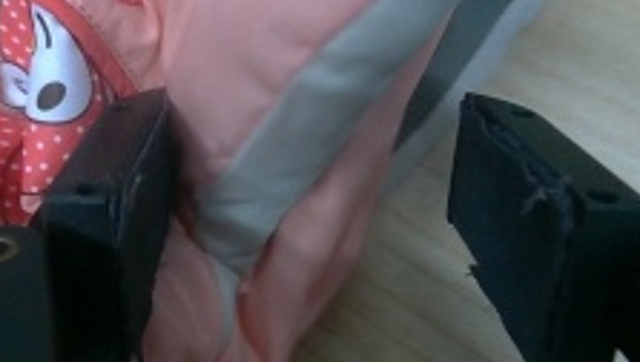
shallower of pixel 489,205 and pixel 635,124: pixel 489,205
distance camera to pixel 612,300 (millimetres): 77
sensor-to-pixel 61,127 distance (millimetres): 88
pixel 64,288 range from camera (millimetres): 68
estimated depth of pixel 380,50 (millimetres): 80
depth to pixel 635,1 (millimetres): 162
